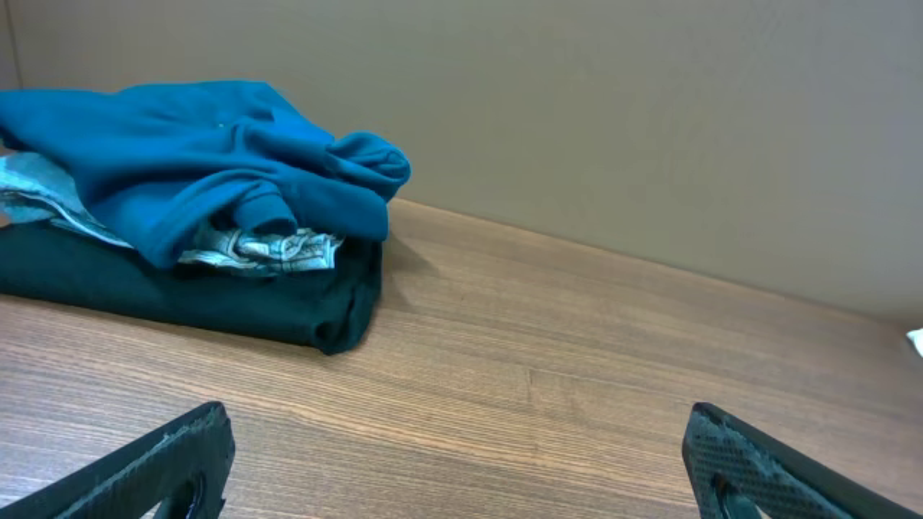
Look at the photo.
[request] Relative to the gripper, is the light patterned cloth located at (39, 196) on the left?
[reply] Yes.
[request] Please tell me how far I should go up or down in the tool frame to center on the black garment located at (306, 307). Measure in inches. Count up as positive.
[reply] -4.1
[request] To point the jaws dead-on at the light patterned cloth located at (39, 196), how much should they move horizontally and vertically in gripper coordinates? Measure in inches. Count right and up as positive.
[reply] -11.8, -1.3
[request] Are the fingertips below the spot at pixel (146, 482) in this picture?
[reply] No.
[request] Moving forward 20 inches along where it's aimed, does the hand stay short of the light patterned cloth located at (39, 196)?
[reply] No.
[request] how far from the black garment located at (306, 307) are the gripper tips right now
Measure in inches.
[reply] 10.2
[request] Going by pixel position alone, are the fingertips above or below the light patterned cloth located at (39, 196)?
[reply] Below.
